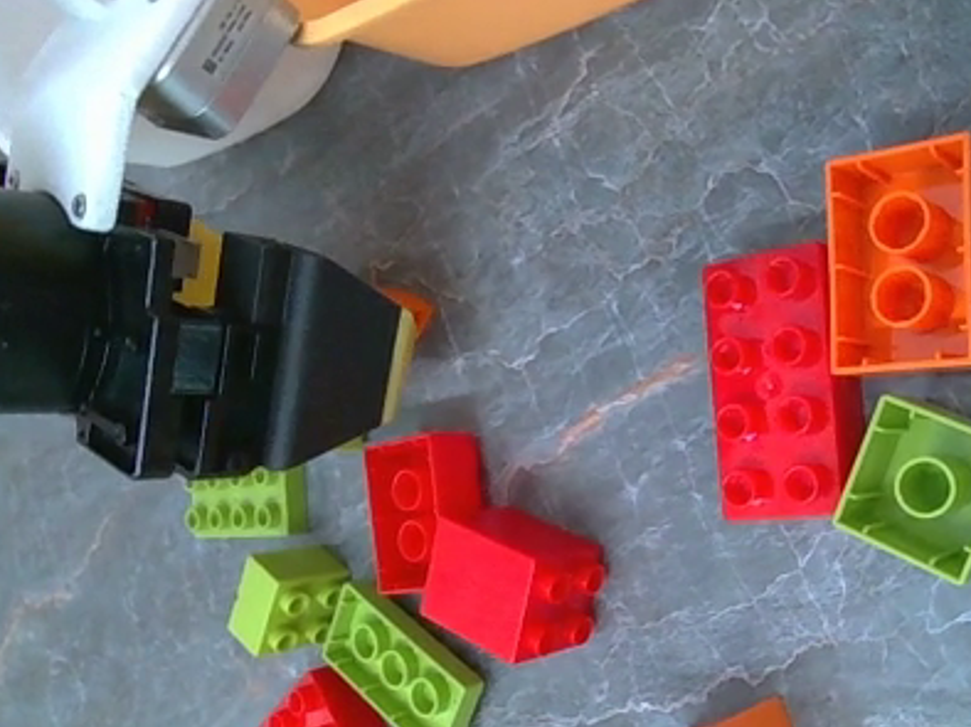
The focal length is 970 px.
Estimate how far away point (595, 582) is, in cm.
27.8
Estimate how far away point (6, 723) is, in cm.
53.3
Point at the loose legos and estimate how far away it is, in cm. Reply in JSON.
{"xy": [784, 412], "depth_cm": 22.5}
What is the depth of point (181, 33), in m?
0.23
